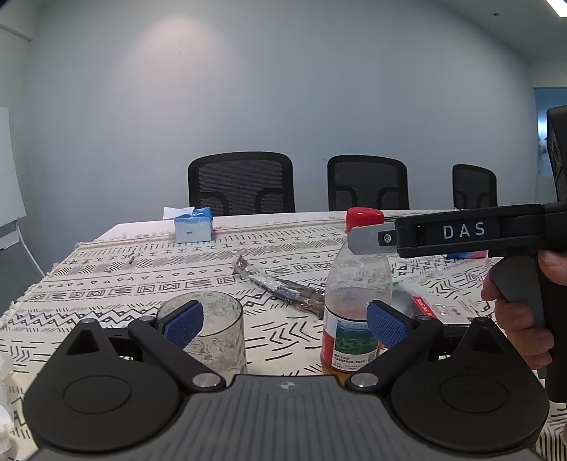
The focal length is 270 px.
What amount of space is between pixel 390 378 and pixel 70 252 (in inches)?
92.94

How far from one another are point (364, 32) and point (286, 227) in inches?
75.95

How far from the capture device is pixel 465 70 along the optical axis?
1.861 meters

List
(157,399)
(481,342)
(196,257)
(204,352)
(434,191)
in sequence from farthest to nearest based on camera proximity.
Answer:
(434,191), (196,257), (204,352), (481,342), (157,399)

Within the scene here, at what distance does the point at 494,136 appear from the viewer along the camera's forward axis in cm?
207.5

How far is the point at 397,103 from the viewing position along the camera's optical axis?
1.869 metres

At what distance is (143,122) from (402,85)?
2.028 metres

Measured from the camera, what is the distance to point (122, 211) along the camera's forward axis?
1710 millimetres

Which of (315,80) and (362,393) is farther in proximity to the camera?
(315,80)

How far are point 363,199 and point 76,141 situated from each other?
2.061m

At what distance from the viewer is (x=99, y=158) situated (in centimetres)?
158.7

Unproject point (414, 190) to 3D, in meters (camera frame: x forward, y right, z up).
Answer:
(2.053, 1.090, 0.342)

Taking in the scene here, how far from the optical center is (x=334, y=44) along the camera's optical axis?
169.9 centimetres

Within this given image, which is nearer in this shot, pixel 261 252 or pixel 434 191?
pixel 261 252

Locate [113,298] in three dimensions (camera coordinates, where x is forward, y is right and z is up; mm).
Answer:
(414, -315, -122)

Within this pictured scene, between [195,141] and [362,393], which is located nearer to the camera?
[362,393]

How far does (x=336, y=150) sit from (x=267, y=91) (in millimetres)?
664

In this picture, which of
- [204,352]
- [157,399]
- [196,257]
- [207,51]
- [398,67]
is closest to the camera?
[157,399]

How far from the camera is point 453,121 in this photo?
1.960 meters

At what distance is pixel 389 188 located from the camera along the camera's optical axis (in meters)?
1.371

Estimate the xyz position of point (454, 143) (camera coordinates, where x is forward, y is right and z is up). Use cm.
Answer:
(201.0, 156.1, 80.8)

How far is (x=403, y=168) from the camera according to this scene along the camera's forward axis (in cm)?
136.2

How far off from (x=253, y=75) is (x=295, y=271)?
167.1cm
